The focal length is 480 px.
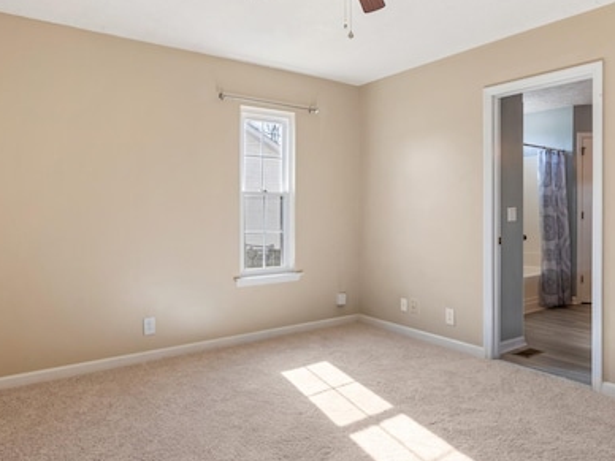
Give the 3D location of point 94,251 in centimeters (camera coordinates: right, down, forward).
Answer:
(-158, 15, 355)

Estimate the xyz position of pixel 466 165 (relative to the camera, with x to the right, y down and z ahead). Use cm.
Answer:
(132, -54, 399)

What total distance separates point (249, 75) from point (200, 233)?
1485mm

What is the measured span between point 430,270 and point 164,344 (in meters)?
2.38

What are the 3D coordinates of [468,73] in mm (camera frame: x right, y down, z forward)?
(1324, -1292, 3944)

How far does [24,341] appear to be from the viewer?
330cm

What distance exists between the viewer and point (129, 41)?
3664 millimetres

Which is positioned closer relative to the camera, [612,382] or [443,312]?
[612,382]

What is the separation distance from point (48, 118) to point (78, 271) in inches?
43.5

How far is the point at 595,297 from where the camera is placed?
3190 millimetres

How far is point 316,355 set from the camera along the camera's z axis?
12.9 ft

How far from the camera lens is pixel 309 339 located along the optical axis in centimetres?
439

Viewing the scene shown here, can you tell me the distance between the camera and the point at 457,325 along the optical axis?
162 inches

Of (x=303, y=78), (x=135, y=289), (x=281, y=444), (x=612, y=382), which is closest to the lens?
(x=281, y=444)

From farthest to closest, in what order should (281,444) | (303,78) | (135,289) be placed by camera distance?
(303,78)
(135,289)
(281,444)

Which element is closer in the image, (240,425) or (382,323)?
(240,425)

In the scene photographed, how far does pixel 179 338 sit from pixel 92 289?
2.67 feet

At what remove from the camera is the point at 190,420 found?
2.76 metres

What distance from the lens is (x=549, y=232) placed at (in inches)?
236

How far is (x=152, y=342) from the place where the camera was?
3.83 meters

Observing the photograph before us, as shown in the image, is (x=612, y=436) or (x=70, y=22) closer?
(x=612, y=436)

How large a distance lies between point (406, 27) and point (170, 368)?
3054 mm

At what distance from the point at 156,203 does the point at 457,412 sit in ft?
8.67
